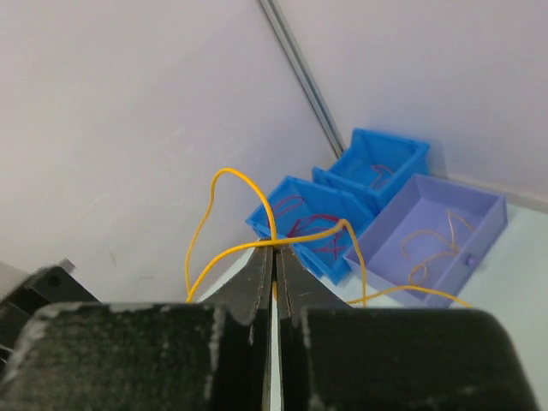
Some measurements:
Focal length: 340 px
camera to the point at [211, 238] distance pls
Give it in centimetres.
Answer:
Around 83.6cm
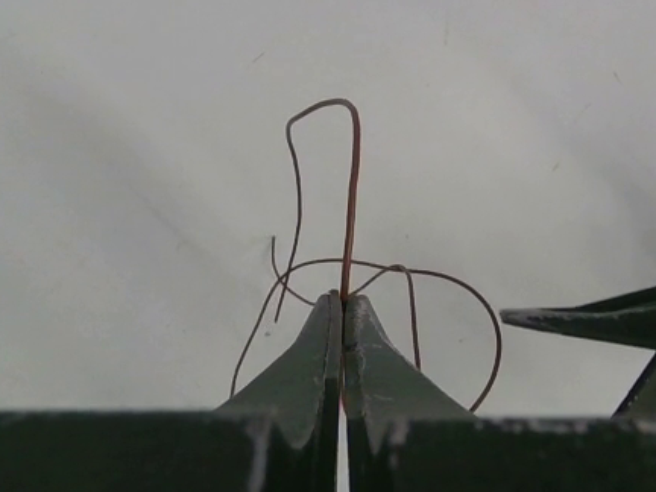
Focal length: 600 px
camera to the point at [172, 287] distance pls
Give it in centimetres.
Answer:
Around 41.3cm
